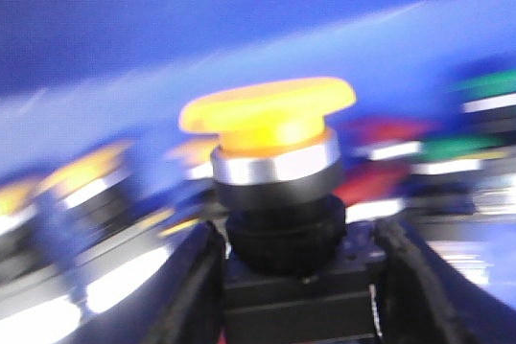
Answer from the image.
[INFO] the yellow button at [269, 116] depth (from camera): 10.1 centimetres
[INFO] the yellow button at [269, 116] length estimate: 3.7 centimetres
